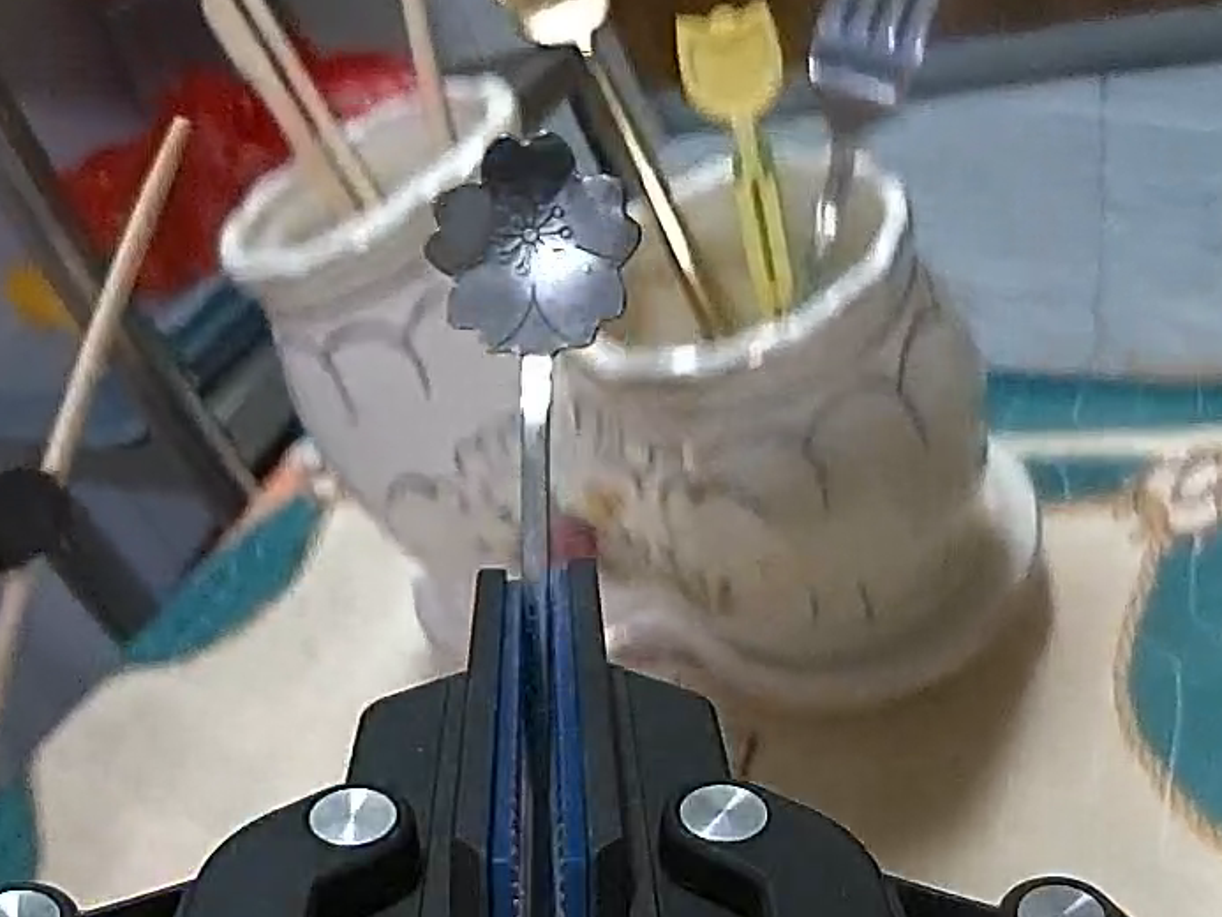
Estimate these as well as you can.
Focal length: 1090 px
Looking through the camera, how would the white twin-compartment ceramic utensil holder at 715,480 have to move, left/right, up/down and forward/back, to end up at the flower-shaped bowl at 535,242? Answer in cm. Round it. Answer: 4 cm left, 4 cm up and 7 cm back
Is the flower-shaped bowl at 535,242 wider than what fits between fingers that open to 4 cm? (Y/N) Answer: N
